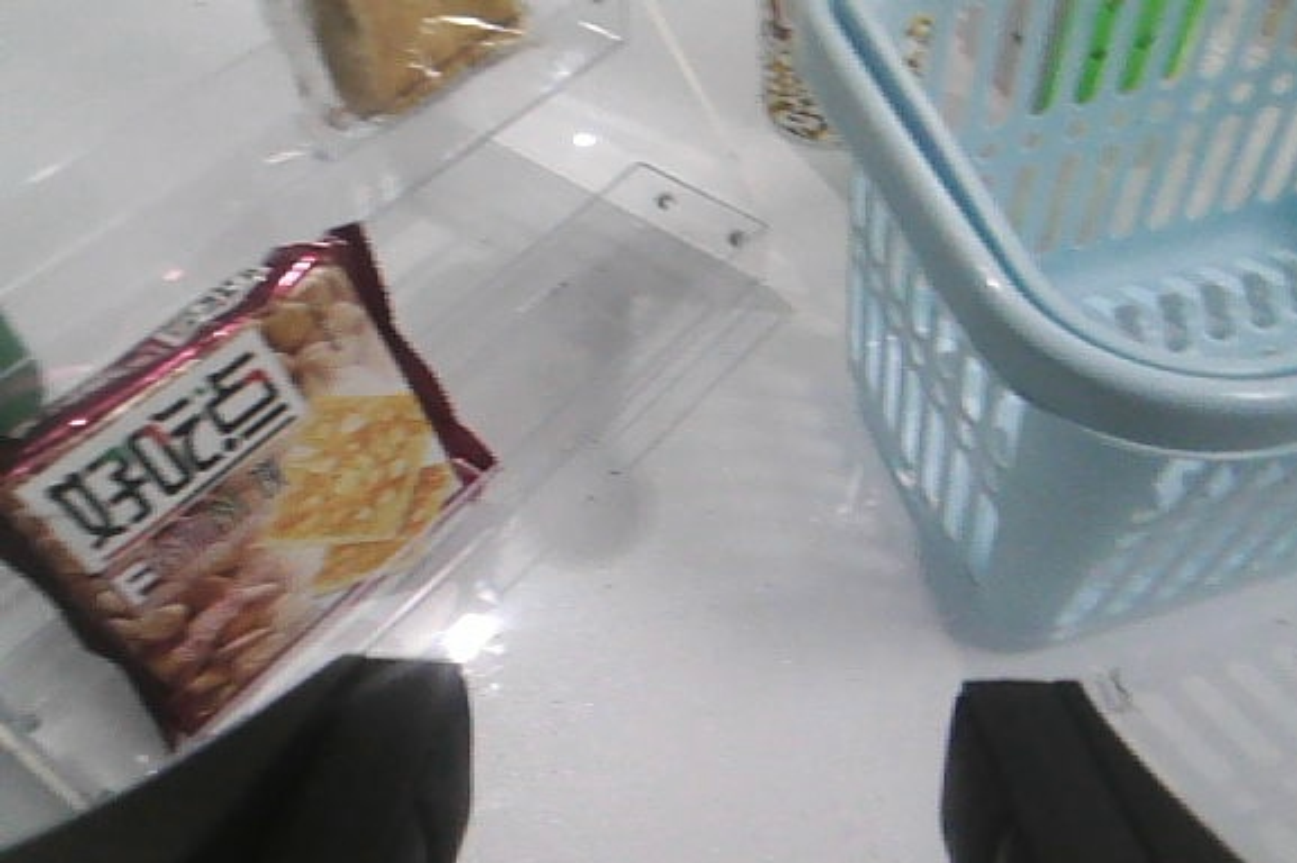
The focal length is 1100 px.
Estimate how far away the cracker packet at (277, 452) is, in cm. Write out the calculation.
True size ≈ 13.6 cm
Edge pixels: (66, 611), (413, 350)
Size in the image = sqrt((413 - 66)^2 + (611 - 350)^2) = 434 px
Depth = focal length * true size / size in the image = 1100 * 13.6 / 434 = 34.5 cm
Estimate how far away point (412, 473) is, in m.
0.406
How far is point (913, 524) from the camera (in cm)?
44.4
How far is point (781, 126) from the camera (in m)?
0.588
